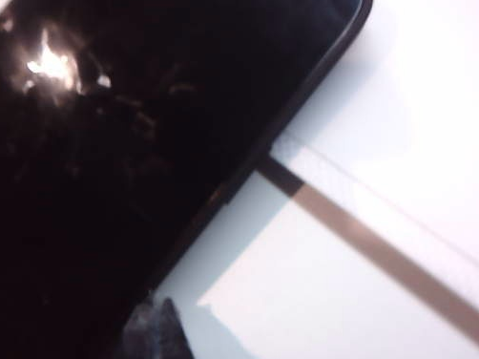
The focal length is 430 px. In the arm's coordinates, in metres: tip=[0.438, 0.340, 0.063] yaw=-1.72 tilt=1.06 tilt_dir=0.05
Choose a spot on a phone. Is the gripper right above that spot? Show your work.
Phone: at (99, 71)
Spot straight below the gripper: (183, 312)
Offset right in the image ≈ -0.017 m
Offset up in the image ≈ 0.061 m
Image right, in the arm's axes = (cos(yaw), sin(yaw)) = (cos(-1.72), sin(-1.72)) = (-0.149, -0.989)
Image up, in the arm's axes = (-sin(yaw), cos(yaw)) = (0.989, -0.149)
Move = offset right * image right + offset up * image up = -0.017 * (-0.149, -0.989) + 0.061 * (0.989, -0.149) = (0.063, 0.008) m
Target = tip + move = (0.438, 0.340) + (0.063, 0.008) = (0.501, 0.348) m
Length of the move = sqrt(0.063^2 + 0.008^2) = 0.064 m
Lined up (within 0.02 m)? 0.064 >= 0.02, so no
